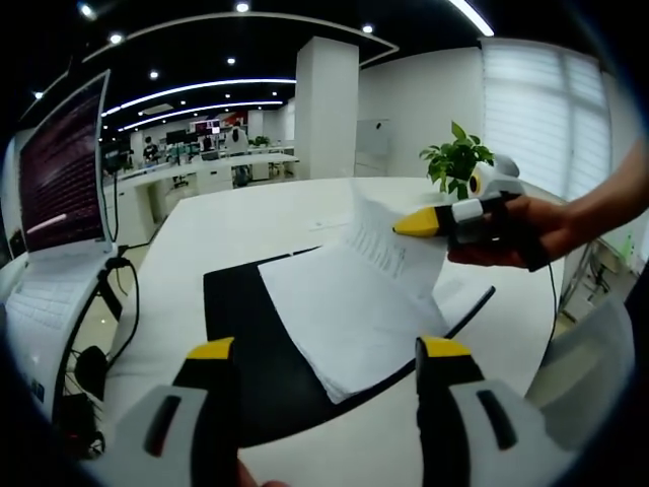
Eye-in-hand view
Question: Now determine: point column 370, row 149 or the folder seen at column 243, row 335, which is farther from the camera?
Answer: Point column 370, row 149

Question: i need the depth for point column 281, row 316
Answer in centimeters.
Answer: 28.8 cm

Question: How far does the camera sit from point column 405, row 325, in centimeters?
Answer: 26.7 cm

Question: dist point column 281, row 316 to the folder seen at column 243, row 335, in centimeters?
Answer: 6.2 cm

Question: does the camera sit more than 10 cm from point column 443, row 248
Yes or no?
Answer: Yes

